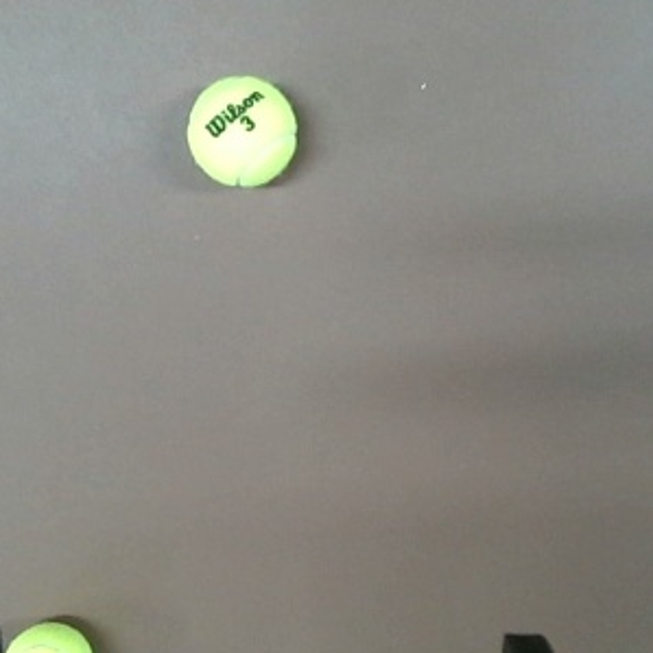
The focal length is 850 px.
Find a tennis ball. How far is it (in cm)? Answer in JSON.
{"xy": [243, 127], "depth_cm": 51.2}
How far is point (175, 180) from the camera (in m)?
0.580
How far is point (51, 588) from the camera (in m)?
0.656
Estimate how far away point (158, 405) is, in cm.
61.9
